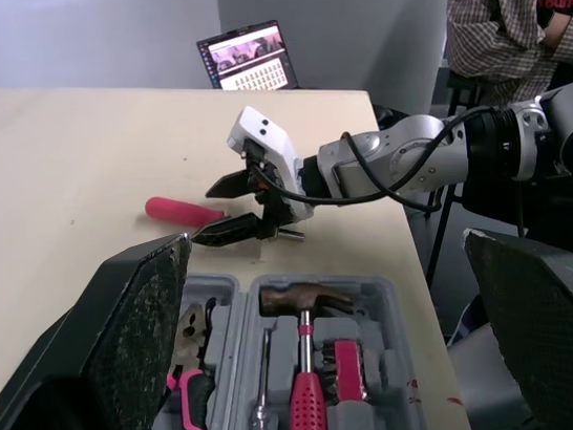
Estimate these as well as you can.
Query: What distance is the seated person seen at (539, 15) from the camera at, in inches?
Result: 35.4 inches.
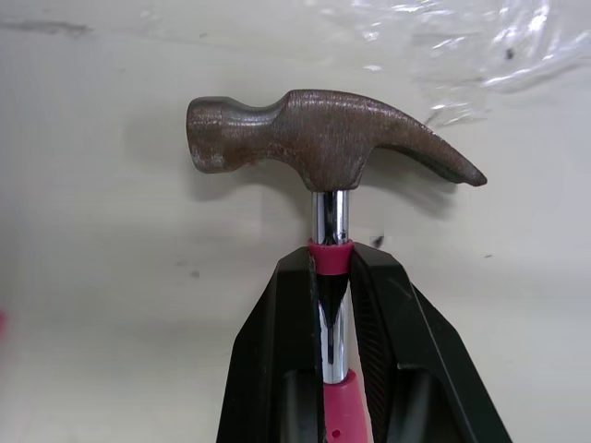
Query: What distance is the hammer seen at (332, 138) from the camera at, in inches?
Result: 3.3 inches.
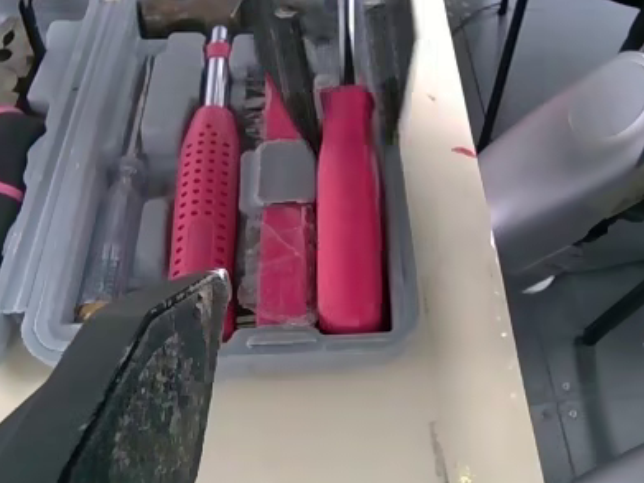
Query: What distance is pixel (130, 429) from the camera at, in inches?
Result: 2.7 inches.
